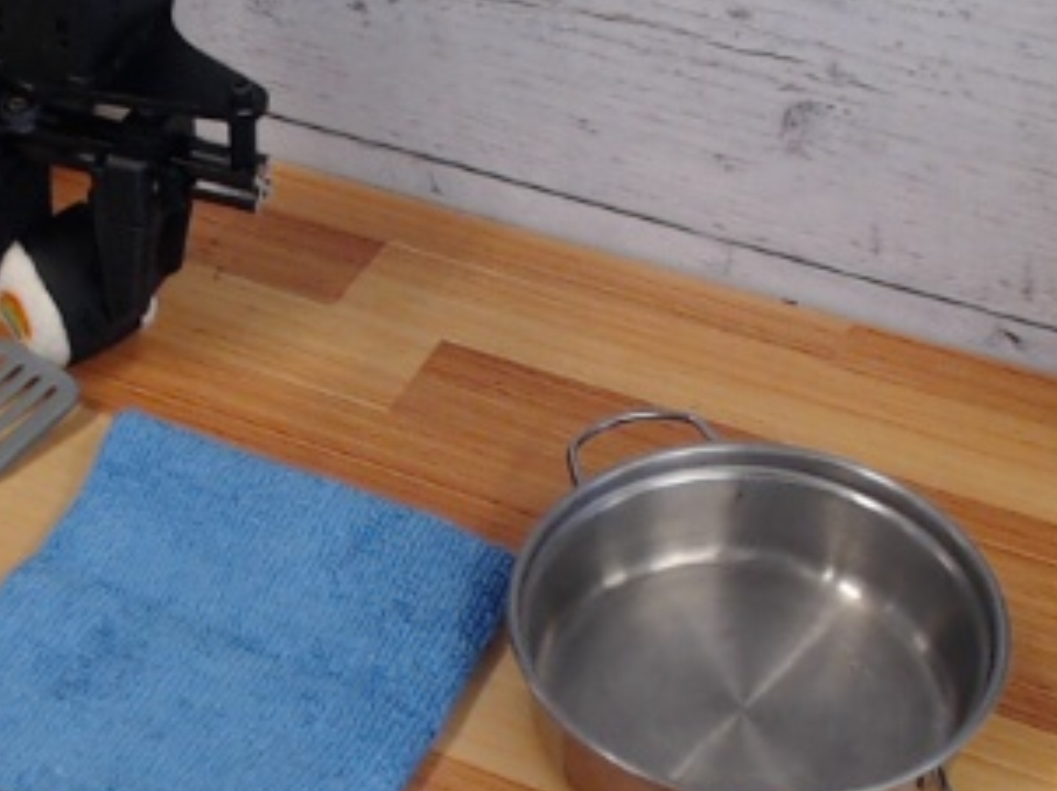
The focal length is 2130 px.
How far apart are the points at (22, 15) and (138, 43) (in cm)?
3.2
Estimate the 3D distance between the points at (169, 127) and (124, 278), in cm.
4.1
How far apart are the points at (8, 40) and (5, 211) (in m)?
0.055
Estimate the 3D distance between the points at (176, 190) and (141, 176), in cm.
1.4
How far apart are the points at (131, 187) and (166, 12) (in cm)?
4.6
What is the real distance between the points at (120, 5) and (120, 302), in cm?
7.2
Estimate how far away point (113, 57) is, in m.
0.484
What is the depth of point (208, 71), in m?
0.482
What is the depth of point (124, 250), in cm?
50.1
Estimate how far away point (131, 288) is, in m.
0.509
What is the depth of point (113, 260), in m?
0.505
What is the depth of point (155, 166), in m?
0.484
